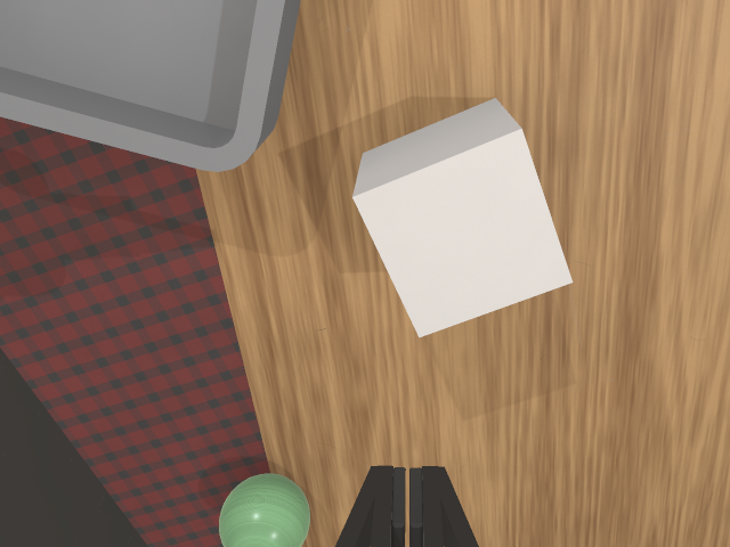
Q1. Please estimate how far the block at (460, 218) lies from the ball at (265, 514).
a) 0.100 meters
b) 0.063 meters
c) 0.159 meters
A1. c

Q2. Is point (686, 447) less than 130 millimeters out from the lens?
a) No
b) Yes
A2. a

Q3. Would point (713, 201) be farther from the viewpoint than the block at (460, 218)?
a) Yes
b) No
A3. a

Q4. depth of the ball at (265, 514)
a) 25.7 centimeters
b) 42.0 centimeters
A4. a

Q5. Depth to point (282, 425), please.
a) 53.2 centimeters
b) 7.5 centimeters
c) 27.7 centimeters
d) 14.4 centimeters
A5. c

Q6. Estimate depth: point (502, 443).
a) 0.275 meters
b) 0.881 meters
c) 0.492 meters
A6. a

